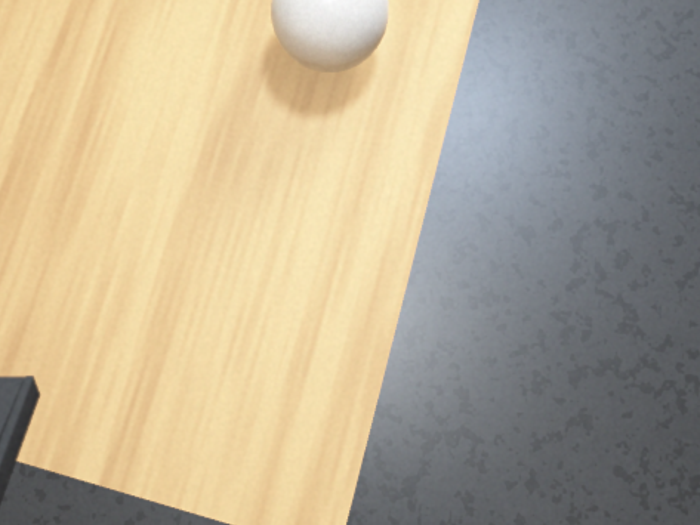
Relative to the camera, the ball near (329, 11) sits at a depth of 25.3 centimeters.
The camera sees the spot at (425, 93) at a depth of 29.0 centimeters.
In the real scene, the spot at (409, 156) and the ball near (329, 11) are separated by 6.3 centimeters, point to point.
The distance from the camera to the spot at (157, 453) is 26.6 centimeters.
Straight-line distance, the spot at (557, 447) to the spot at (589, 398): 2.1 centimeters.
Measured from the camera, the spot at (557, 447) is 26.7 centimeters away.
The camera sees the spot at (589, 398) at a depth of 27.0 centimeters.
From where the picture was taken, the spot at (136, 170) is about 28.5 centimeters away.
